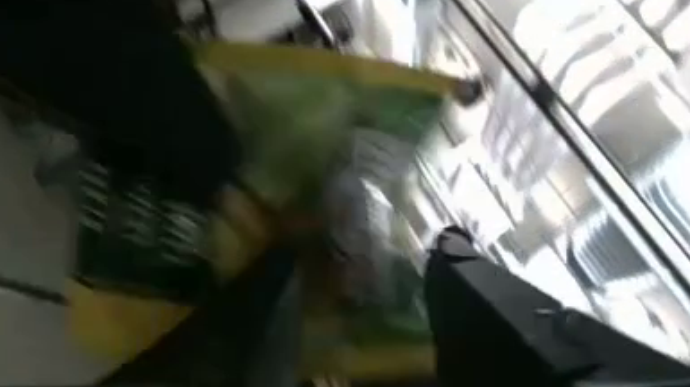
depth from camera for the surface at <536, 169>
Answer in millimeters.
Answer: The surface at <536, 169> sits about 3573 mm away.
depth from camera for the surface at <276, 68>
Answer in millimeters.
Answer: The surface at <276, 68> sits about 114 mm away.
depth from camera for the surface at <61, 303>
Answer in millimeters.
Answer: The surface at <61, 303> sits about 2643 mm away.
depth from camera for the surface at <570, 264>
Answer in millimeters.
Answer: The surface at <570, 264> sits about 3679 mm away.
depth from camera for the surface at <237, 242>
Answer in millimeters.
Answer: The surface at <237, 242> sits about 115 mm away.
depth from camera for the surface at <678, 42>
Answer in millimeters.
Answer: The surface at <678, 42> sits about 2518 mm away.
